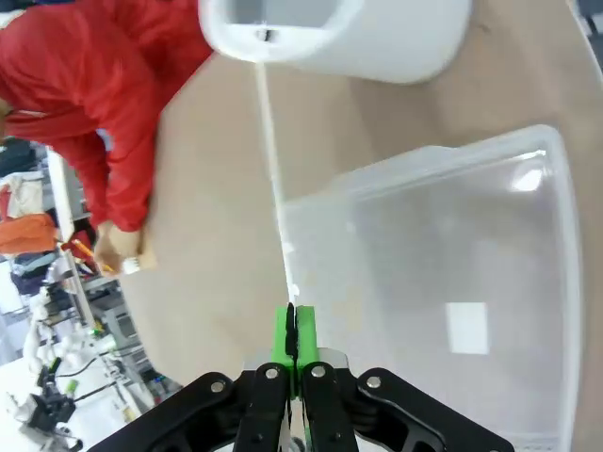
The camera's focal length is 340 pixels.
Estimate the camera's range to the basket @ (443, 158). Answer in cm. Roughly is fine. approximately 24 cm
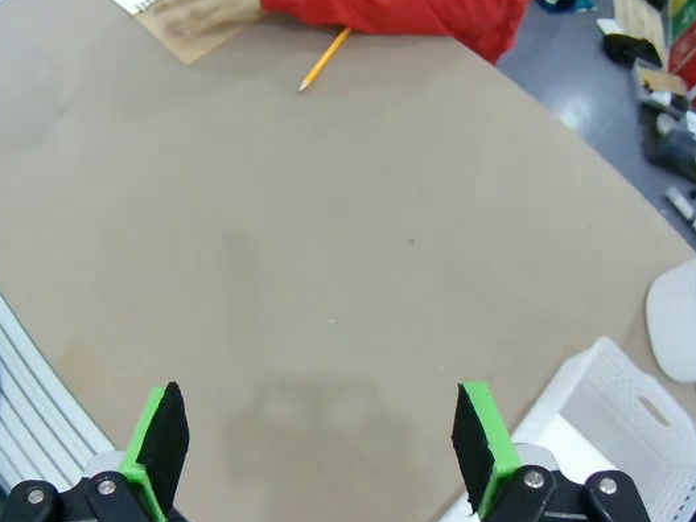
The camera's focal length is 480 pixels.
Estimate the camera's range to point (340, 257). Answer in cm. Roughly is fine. approximately 46 cm
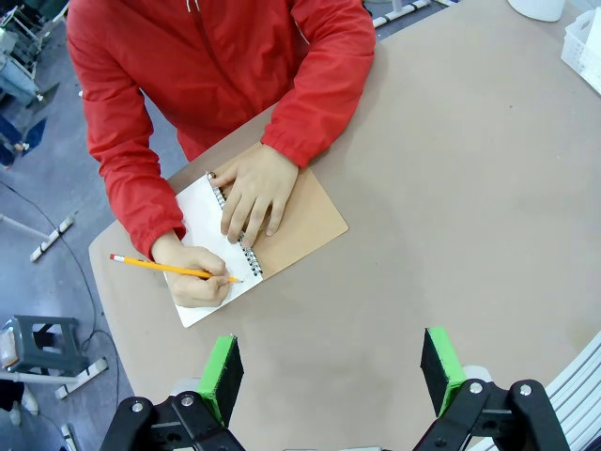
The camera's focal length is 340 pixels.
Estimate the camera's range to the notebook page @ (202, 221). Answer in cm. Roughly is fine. approximately 52 cm
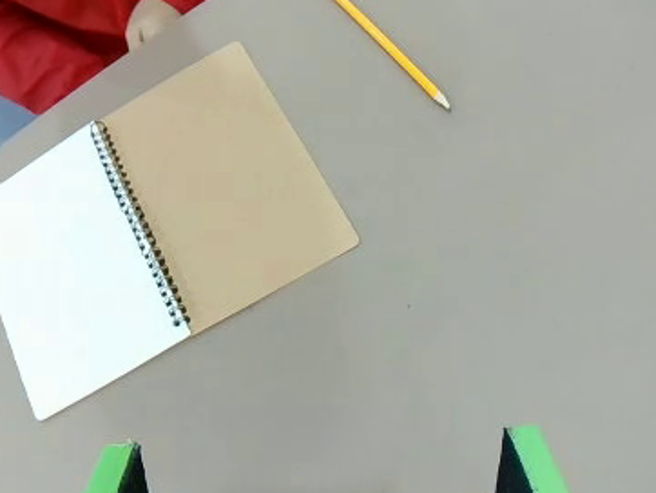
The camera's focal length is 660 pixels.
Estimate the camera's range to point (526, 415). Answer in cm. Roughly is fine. approximately 41 cm
